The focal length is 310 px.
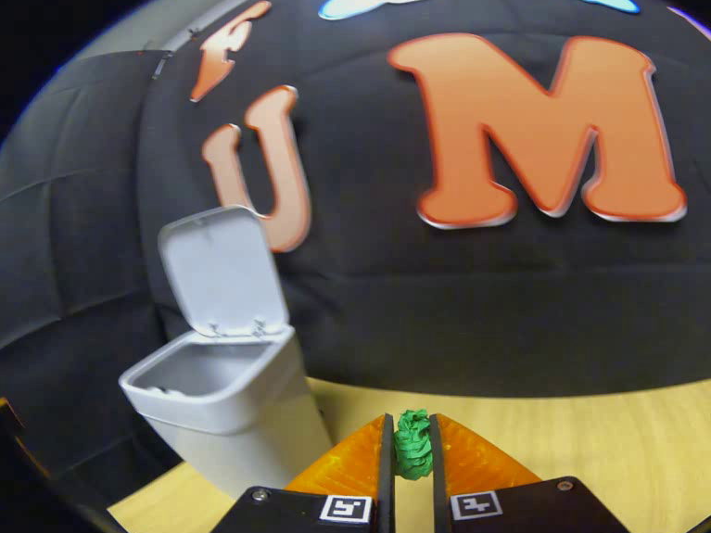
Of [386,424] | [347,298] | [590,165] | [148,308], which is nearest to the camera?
[386,424]

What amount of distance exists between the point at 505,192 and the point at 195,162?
2.118 ft

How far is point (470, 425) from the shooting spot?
0.47 meters

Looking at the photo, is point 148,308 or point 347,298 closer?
point 347,298

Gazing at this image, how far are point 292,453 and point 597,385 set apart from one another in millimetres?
549

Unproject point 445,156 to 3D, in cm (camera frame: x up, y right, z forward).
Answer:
(17.4, 11.7, 37.1)

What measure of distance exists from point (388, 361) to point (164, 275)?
24.99 inches

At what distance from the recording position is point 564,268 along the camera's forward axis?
0.35m

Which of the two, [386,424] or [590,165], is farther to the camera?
[590,165]

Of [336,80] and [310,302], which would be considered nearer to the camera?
[336,80]

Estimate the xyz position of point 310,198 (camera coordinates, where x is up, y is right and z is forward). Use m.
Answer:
(0.135, -0.082, 0.509)

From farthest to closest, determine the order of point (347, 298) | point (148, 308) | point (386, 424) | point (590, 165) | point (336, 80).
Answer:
point (148, 308)
point (347, 298)
point (336, 80)
point (590, 165)
point (386, 424)

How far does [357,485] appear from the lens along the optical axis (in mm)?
73

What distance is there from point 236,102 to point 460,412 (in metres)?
0.86

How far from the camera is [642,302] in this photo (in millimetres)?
295

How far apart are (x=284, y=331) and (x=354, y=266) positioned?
0.18 meters

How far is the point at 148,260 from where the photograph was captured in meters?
0.71

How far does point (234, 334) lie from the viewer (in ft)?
1.54

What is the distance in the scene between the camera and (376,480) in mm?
75

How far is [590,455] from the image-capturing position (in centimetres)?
28.3

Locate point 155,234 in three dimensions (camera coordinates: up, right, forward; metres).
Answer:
(0.112, -0.560, 0.689)

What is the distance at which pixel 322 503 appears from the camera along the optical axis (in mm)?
57

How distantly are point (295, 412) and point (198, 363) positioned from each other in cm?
24.3
